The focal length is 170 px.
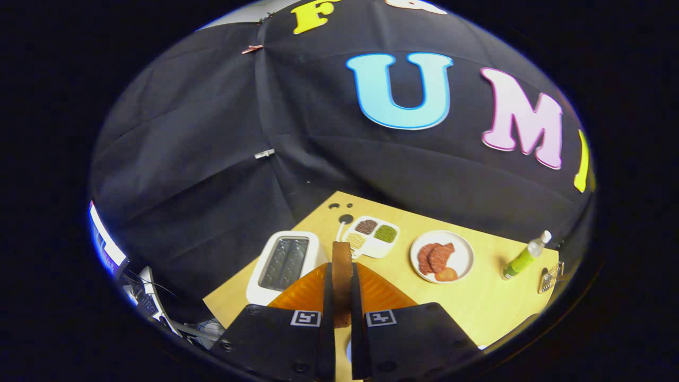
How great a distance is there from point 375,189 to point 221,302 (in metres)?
0.778

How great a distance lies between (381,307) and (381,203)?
0.655 m

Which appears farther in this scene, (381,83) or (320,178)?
(320,178)

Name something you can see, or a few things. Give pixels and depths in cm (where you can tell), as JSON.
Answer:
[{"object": "white compartment tray", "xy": [371, 236], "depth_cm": 54.4}, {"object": "green bottle", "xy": [525, 257]}, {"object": "lit screen", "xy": [106, 241]}, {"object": "white plate", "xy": [442, 257], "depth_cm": 41.5}, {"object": "white toaster", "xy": [284, 265], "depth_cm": 31.2}, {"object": "wooden table", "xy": [488, 302]}]

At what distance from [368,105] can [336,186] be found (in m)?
0.489

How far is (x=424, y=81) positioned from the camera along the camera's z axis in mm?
358

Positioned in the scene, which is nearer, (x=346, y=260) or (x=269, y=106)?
(x=346, y=260)

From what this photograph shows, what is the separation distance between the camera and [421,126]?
464 millimetres

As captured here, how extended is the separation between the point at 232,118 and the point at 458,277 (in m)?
1.120

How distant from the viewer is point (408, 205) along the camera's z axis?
689 millimetres

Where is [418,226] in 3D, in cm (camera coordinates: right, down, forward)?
(26.4, 11.6, 57.2)

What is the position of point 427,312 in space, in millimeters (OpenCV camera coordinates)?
(41, 66, 61)

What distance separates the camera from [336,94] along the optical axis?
0.550m

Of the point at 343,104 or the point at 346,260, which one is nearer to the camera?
the point at 346,260

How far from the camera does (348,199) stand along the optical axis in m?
0.773

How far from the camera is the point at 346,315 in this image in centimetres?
9.7

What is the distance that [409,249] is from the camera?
0.493 m

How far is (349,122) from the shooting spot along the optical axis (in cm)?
60.6
